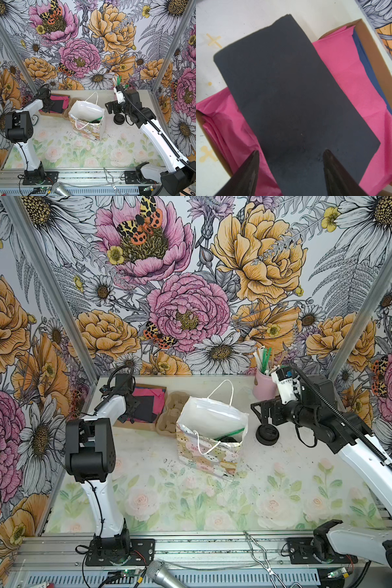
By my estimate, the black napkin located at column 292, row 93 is 12.0cm from the camera.
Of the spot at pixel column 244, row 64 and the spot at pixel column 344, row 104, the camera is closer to the spot at pixel column 244, row 64.
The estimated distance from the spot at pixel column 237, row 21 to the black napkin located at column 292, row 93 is 12.7cm.
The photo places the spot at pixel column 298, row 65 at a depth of 12.4cm.
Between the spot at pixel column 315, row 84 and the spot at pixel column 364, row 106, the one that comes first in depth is the spot at pixel column 315, row 84.
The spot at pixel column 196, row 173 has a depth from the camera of 13.3cm.
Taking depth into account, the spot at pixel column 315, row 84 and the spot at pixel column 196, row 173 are 17.4cm apart.
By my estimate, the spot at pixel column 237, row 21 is 15.1cm from the camera.
